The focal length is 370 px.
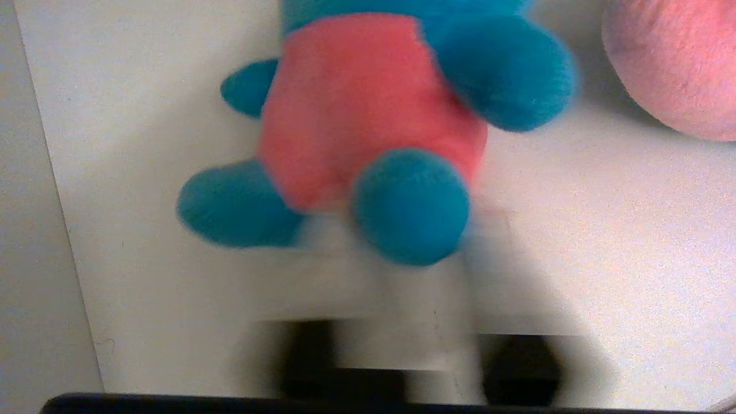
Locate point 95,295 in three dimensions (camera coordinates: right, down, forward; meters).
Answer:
(-0.130, 0.040, 0.177)

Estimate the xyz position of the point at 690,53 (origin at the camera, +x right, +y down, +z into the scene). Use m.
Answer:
(0.105, -0.052, 0.121)

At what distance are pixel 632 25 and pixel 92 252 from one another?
0.24 meters

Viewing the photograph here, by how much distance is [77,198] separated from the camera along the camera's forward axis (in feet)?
0.60

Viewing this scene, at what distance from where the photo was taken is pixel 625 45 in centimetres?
13.0

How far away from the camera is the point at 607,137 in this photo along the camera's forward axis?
159 millimetres

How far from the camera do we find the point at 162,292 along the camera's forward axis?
0.18 m

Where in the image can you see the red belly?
[356,108]

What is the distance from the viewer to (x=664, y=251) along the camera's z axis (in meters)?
0.14

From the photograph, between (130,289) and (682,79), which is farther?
(130,289)

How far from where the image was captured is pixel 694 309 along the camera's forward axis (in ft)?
0.46

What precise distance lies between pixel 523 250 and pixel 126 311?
0.603 ft

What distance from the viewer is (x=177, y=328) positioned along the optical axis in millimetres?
179

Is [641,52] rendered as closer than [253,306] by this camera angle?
Yes

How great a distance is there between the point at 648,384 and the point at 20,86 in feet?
0.98

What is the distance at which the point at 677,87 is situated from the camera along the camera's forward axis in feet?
0.42

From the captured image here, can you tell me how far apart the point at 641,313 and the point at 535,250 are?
0.04 meters
